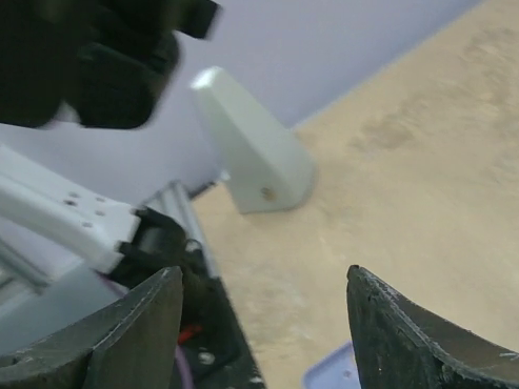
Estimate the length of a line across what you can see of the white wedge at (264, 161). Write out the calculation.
Physical span ~ 19.3 cm
Edges: (229, 72), (284, 210)
Span in pixels = sqrt((284 - 229)**2 + (210 - 72)**2) = 149 px
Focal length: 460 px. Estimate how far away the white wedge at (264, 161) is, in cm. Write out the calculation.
Distance from the camera = focal length * physical span / span in pixels = 460 * 19.3 / 149 = 59.6 cm
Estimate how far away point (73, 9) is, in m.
0.10
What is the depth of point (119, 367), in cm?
8.8
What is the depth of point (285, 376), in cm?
46.0
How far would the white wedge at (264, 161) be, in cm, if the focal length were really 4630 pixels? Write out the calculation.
Distance from the camera = focal length * physical span / span in pixels = 4630 * 19.3 / 149 = 599.7 cm
